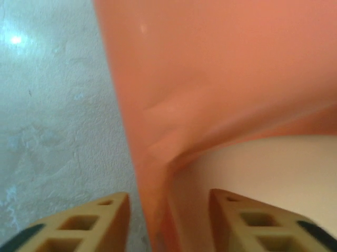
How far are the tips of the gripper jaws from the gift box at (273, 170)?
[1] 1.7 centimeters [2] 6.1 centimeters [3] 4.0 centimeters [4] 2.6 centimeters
[2]
